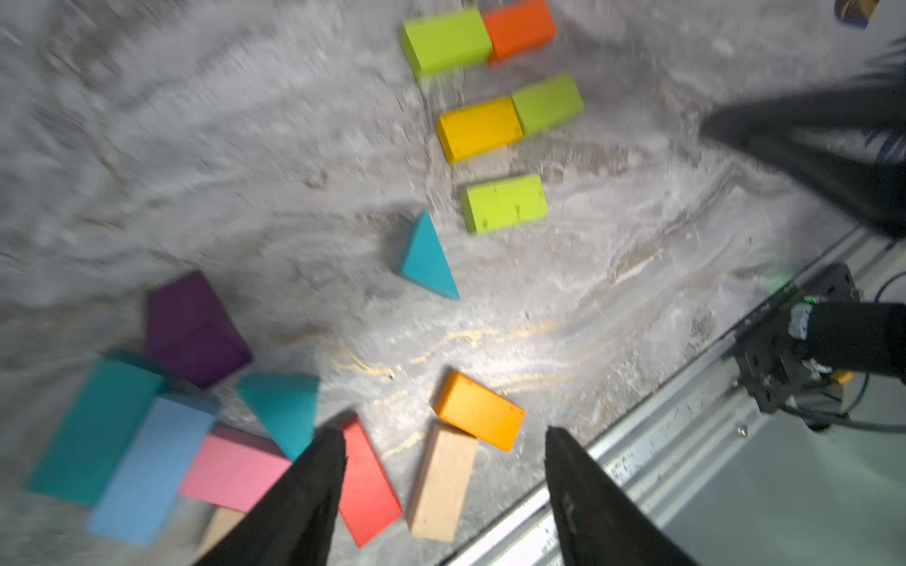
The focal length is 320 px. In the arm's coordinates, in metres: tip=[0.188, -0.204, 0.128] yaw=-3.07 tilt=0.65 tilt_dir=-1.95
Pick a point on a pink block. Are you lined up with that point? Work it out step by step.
Pink block: at (240, 462)
Going straight down, the gripper lands at: (389, 369)
Gap right in the picture ≈ -0.079 m
Gap up in the picture ≈ -0.039 m
Picture right, in the arm's axes = (cos(yaw), sin(yaw)) = (cos(-3.07), sin(-3.07)) = (-0.997, -0.072)
Picture up, in the arm's axes = (-sin(yaw), cos(yaw)) = (0.072, -0.997)
Move = gap right × picture right + gap up × picture up = -0.079 × (-0.997, -0.072) + (-0.039) × (0.072, -0.997) = (0.076, 0.045) m
Goal = tip + move = (0.188, -0.204) + (0.076, 0.045) = (0.264, -0.159) m
Distance to move = √(0.076² + 0.045²) = 0.088 m
Lined up (within 0.02 m)? 0.088 ≥ 0.02, so no
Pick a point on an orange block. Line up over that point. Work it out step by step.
Orange block: at (470, 407)
Going straight down, the gripper lands at: (389, 369)
Gap right in the picture ≈ 0.051 m
Gap up in the picture ≈ -0.024 m
Picture right, in the arm's axes = (cos(yaw), sin(yaw)) = (cos(-3.07), sin(-3.07)) = (-0.997, -0.072)
Picture up, in the arm's axes = (-sin(yaw), cos(yaw)) = (0.072, -0.997)
Move = gap right × picture right + gap up × picture up = 0.051 × (-0.997, -0.072) + (-0.024) × (0.072, -0.997) = (-0.053, 0.020) m
Goal = tip + move = (0.188, -0.204) + (-0.053, 0.020) = (0.135, -0.184) m
Distance to move = √((-0.053)² + 0.020²) = 0.057 m
Lined up already (within 0.02 m)? 0.057 ≥ 0.02, so no
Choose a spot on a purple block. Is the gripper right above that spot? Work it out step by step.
Purple block: at (193, 340)
Going straight down, the gripper lands at: (389, 369)
Gap right in the picture ≈ -0.102 m
Gap up in the picture ≈ 0.022 m
Picture right, in the arm's axes = (cos(yaw), sin(yaw)) = (cos(-3.07), sin(-3.07)) = (-0.997, -0.072)
Picture up, in the arm's axes = (-sin(yaw), cos(yaw)) = (0.072, -0.997)
Move = gap right × picture right + gap up × picture up = -0.102 × (-0.997, -0.072) + 0.022 × (0.072, -0.997) = (0.103, -0.015) m
Goal = tip + move = (0.188, -0.204) + (0.103, -0.015) = (0.291, -0.219) m
Distance to move = √(0.103² + (-0.015)²) = 0.104 m
Lined up (within 0.02 m)? 0.104 ≥ 0.02, so no
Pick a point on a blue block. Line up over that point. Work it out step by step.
Blue block: at (137, 500)
Going straight down, the gripper lands at: (389, 369)
Gap right in the picture ≈ -0.123 m
Gap up in the picture ≈ -0.049 m
Picture right, in the arm's axes = (cos(yaw), sin(yaw)) = (cos(-3.07), sin(-3.07)) = (-0.997, -0.072)
Picture up, in the arm's axes = (-sin(yaw), cos(yaw)) = (0.072, -0.997)
Move = gap right × picture right + gap up × picture up = -0.123 × (-0.997, -0.072) + (-0.049) × (0.072, -0.997) = (0.119, 0.058) m
Goal = tip + move = (0.188, -0.204) + (0.119, 0.058) = (0.307, -0.146) m
Distance to move = √(0.119² + 0.058²) = 0.132 m
Lined up already (within 0.02 m)? 0.132 ≥ 0.02, so no
